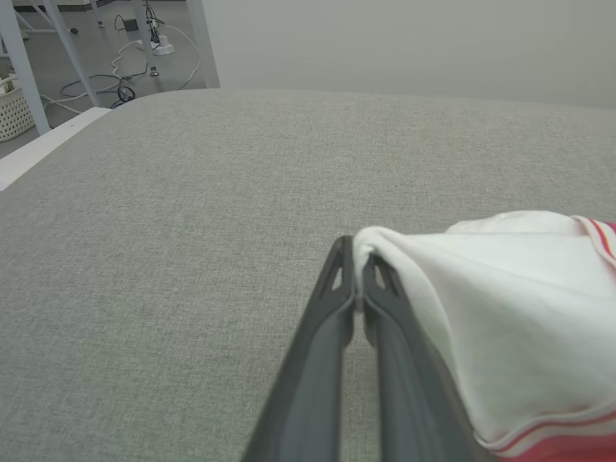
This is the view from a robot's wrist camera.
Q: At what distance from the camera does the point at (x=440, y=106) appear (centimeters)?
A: Around 37.3 cm.
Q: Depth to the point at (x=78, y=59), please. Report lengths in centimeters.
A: Around 117.4 cm.
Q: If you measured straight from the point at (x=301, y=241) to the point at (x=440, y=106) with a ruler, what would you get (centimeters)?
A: ~26.4 cm
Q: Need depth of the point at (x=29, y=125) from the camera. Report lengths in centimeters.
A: Estimated at 116.3 cm.
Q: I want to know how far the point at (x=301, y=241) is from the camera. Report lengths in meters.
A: I'd estimate 0.227 m.
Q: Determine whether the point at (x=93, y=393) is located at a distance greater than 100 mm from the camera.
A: yep
